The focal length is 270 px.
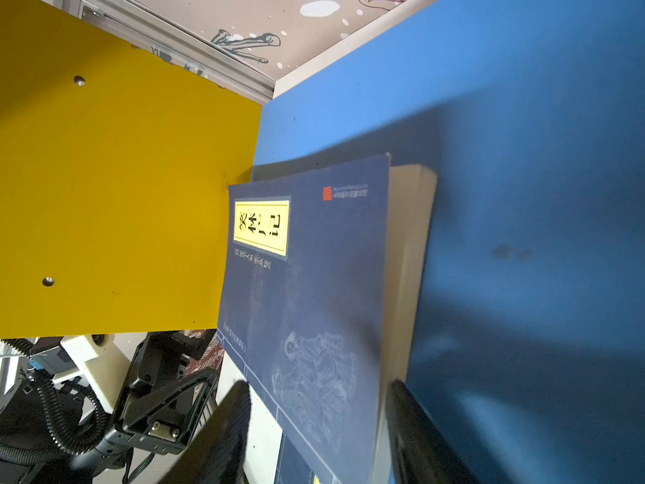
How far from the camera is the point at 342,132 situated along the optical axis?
0.152 meters

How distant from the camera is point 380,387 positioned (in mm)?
95

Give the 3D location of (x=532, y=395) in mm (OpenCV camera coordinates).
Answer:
(56, 38, 74)

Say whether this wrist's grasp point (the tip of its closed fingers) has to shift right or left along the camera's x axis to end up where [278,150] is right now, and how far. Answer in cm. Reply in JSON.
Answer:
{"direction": "left", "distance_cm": 3.3}

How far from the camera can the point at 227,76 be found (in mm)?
586

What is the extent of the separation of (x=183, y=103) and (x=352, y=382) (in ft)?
0.736

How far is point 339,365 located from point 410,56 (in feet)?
0.418

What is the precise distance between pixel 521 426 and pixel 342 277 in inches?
2.64

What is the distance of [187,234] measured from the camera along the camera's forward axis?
0.748 ft

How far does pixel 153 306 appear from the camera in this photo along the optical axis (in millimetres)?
221

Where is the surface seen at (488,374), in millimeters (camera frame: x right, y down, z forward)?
(50, 37, 83)

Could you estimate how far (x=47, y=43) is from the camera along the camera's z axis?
165mm

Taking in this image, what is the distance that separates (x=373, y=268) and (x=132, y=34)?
654 mm

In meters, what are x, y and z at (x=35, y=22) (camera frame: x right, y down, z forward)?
(-0.175, -0.126, 0.161)

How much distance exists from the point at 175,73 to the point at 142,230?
117 millimetres

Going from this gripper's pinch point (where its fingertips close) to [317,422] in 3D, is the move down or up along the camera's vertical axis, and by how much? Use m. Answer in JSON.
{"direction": "down", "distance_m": 0.024}

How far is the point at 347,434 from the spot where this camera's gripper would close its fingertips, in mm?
25

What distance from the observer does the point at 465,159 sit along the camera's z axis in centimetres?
9.5

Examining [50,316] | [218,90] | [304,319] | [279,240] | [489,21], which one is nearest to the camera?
[489,21]

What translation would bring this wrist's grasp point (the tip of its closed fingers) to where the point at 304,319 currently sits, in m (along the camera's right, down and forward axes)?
(-0.007, -0.014, 0.039)

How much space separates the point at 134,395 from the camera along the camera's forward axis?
264mm

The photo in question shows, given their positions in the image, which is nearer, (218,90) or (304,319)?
(304,319)

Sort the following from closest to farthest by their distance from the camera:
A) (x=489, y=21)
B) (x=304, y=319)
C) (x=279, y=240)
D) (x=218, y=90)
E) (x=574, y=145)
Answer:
(x=574, y=145)
(x=489, y=21)
(x=304, y=319)
(x=279, y=240)
(x=218, y=90)

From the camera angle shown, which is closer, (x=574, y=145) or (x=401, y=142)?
(x=574, y=145)

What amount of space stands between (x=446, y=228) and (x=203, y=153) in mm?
205

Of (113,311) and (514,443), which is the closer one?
(514,443)

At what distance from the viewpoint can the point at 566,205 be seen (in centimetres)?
7.3
